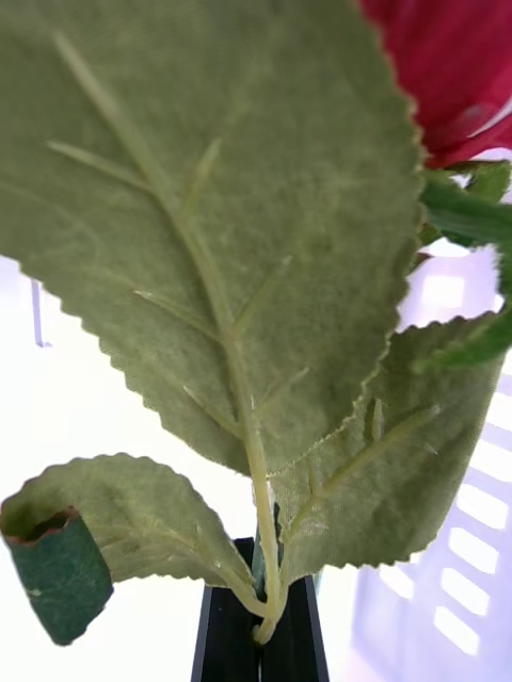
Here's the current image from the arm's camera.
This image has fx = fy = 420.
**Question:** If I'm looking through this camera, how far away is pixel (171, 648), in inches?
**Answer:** Maybe 8.7in.

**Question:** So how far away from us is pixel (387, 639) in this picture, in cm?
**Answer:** 25.3cm.

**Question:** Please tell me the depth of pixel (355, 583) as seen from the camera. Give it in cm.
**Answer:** Approximately 26.3cm.

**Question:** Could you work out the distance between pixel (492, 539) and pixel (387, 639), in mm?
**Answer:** Approximately 106mm.

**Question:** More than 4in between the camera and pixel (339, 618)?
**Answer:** yes

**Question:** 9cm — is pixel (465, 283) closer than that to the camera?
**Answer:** no

